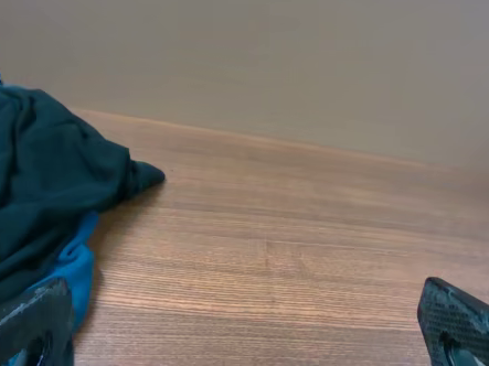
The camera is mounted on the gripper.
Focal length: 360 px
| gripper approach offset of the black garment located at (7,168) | 7.3 inches |
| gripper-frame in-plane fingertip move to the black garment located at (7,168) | left by 7.7 inches, down by 2.1 inches |
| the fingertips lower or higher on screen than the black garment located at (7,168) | lower |
